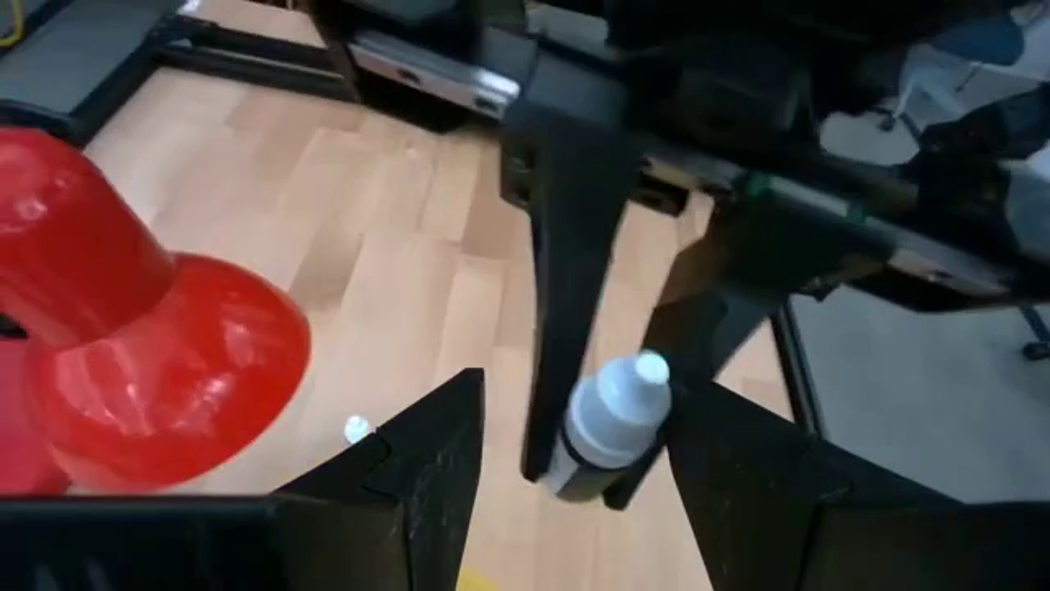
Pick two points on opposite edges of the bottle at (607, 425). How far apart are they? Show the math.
Real size: about 1.8 cm
Endpoints: (569, 405), (649, 447)
Apparent size = sqrt((649 - 569)^2 + (447 - 405)^2) = 90 px
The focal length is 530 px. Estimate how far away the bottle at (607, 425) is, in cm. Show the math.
Depth = focal length * real size / apparent size = 530 * 1.8 / 90 = 10.6 cm
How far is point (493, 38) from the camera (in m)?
0.12
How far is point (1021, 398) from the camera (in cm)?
171.4
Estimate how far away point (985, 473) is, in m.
1.51
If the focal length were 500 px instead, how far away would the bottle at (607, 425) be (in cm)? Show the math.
Depth = focal length * real size / apparent size = 500 * 1.8 / 90 = 10.0 cm
